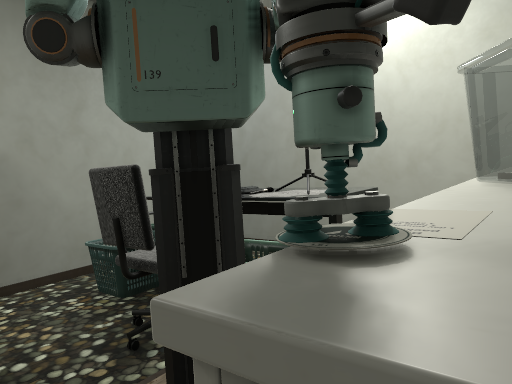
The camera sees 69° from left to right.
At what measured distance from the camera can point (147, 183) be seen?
4.082 metres

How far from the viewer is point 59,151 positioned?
10.992 ft

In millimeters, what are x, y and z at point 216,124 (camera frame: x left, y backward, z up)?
(86, -816, 147)

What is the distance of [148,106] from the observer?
2.371 feet

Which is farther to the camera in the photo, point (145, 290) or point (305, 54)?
point (145, 290)

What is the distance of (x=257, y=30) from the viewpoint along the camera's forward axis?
0.762 metres

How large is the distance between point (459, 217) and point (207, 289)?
26.2cm

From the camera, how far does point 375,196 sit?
0.240 metres

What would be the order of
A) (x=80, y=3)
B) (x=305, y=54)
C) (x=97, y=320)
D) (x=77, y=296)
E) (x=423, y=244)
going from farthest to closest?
(x=77, y=296), (x=97, y=320), (x=80, y=3), (x=423, y=244), (x=305, y=54)

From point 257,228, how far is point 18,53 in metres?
2.835

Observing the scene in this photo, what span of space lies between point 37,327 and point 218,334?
267.5cm

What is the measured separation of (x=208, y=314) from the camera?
5.84 inches

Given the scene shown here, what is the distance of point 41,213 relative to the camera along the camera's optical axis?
322.8cm

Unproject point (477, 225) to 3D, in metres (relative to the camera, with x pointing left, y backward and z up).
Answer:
(-0.176, -0.297, -0.027)

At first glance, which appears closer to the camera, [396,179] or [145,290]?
[145,290]

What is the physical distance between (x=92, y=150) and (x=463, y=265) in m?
3.817

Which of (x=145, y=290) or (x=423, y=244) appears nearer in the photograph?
(x=423, y=244)

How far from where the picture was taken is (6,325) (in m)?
2.383

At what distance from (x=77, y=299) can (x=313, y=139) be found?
3049 millimetres

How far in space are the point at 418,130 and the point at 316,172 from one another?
104.9cm

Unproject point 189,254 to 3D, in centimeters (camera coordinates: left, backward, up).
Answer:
(16.8, -94.2, -15.7)

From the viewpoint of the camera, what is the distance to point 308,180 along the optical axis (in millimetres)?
2054

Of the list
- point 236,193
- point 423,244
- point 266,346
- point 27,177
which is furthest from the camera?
point 27,177
